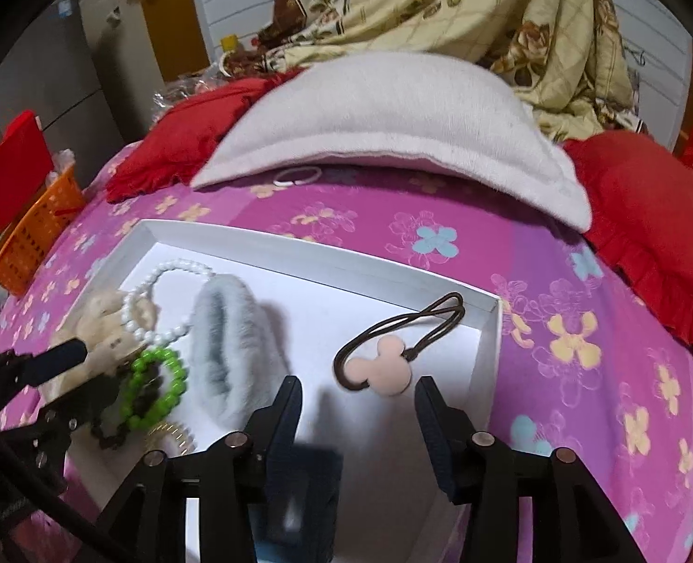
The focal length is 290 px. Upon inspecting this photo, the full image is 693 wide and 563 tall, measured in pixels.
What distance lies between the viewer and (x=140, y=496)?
44 millimetres

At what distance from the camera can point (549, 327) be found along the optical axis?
157 mm

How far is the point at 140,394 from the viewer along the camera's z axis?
14.9 centimetres

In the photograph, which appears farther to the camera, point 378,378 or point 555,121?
point 555,121

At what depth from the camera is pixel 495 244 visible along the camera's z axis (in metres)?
0.209

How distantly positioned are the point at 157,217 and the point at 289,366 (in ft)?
0.966

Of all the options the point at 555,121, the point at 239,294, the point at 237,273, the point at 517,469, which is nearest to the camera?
the point at 517,469

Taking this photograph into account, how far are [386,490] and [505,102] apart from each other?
326 millimetres

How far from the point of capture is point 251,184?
0.311 metres

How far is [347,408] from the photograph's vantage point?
143mm

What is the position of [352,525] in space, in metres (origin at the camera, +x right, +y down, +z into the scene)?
(0.002, 0.117, 0.102)

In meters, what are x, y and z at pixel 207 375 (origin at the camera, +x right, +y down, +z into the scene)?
(-0.064, 0.041, 0.116)

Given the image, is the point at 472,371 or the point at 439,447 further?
the point at 472,371

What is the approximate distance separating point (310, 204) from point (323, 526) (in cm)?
25.1

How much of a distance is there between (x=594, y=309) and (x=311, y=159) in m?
0.271

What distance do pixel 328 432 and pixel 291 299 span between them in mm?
93

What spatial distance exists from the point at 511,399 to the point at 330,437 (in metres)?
0.102

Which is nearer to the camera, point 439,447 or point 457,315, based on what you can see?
point 439,447

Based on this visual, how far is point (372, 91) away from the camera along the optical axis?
0.744 feet

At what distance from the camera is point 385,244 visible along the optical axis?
221 mm

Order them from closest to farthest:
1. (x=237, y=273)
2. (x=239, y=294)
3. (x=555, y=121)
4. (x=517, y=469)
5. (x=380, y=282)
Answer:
1. (x=517, y=469)
2. (x=239, y=294)
3. (x=380, y=282)
4. (x=237, y=273)
5. (x=555, y=121)

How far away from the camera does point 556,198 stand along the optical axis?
185 millimetres

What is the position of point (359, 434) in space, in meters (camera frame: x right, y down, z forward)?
(0.007, 0.078, 0.133)
